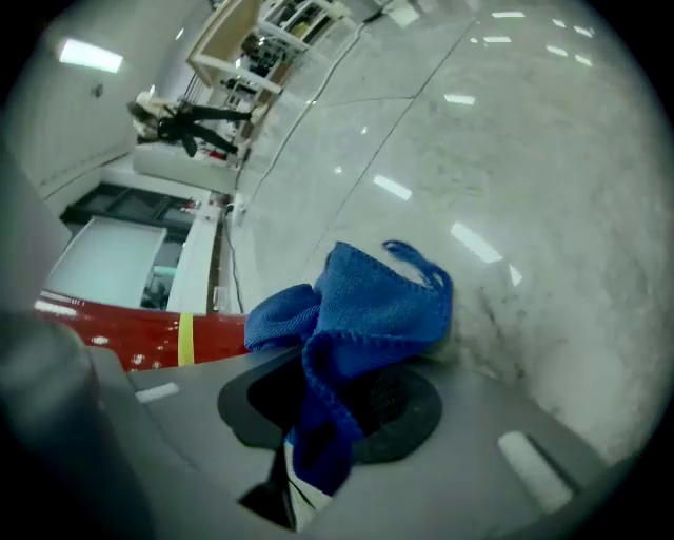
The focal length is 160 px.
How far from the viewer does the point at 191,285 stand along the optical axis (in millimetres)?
1168

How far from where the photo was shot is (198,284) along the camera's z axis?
1223 millimetres

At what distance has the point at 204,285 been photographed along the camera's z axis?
1.25 metres
